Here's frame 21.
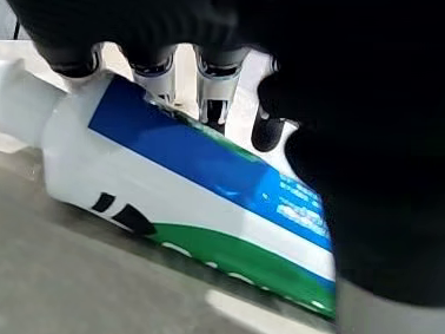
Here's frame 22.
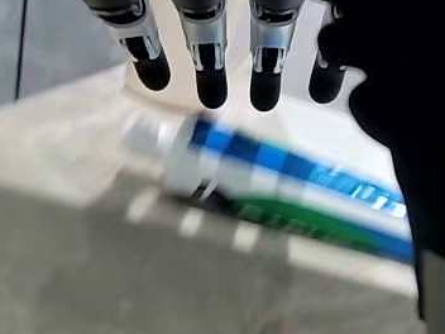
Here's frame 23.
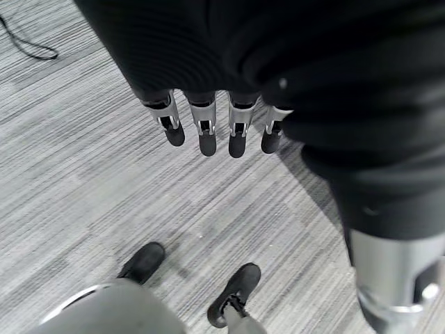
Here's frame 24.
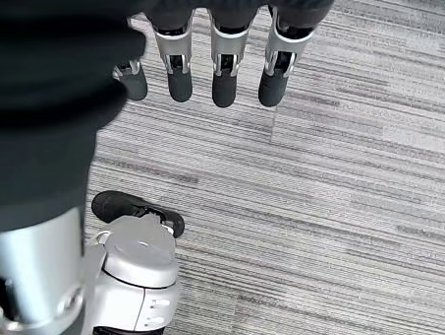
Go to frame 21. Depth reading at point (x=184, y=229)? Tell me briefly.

The camera's distance to point (x=184, y=229) comes out to 13.9 centimetres.

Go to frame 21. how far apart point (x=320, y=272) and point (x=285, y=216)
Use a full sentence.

Point (x=285, y=216) lies at a distance from point (x=320, y=272) of about 2.5 centimetres.

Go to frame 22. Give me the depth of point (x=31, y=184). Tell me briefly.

From the lens, point (x=31, y=184) is about 19.3 centimetres away.

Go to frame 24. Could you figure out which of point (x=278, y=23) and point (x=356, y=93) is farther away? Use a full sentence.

Of point (x=278, y=23) and point (x=356, y=93), the one with the larger depth is point (x=356, y=93).

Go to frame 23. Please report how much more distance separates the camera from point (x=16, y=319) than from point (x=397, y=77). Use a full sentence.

Compared with point (x=397, y=77), point (x=16, y=319) is farther from the lens by 44.4 centimetres.

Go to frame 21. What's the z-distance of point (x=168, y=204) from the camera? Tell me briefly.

Point (x=168, y=204) sits 13.6 centimetres from the camera.

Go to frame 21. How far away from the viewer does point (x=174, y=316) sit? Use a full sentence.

The estimated depth of point (x=174, y=316) from the camera is 13.4 centimetres.

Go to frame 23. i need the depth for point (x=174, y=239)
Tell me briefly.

The z-distance from the camera to point (x=174, y=239) is 58.9 centimetres.

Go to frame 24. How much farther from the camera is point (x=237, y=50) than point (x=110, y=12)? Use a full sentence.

Measured from the camera, point (x=237, y=50) sits behind point (x=110, y=12) by 11.1 centimetres.

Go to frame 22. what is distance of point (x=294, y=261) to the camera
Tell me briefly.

Point (x=294, y=261) has a depth from the camera of 19.2 centimetres.

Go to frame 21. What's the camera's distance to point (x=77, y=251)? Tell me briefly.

Point (x=77, y=251) is at a depth of 13.0 centimetres.

